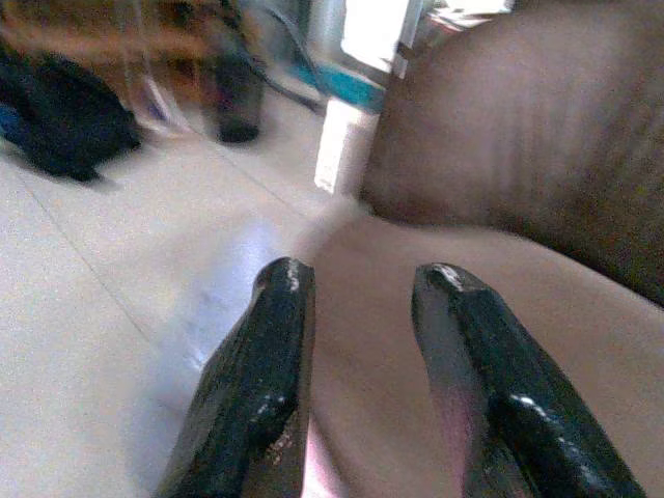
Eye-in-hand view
Tell me how far into the scene the spot at pixel (429,267) sits, measured from the camera. [cm] Tell me briefly.
It's about 10 centimetres away.

Which is nearer to us in this shot, the spot at pixel (474,326) or the spot at pixel (582,314)? Tell me briefly.
The spot at pixel (474,326), I think.

Report the depth value at the spot at pixel (409,58). [cm] Tell me briefly.
About 58 centimetres from the camera.

I'd like to know how much farther the spot at pixel (40,369) is than the spot at pixel (575,155) from where the camera is. [cm] Tell me briefly.
It's 15 centimetres farther away.

Range to the spot at pixel (139,314), in cm? Tell me briefly.
Looks like 88 centimetres.

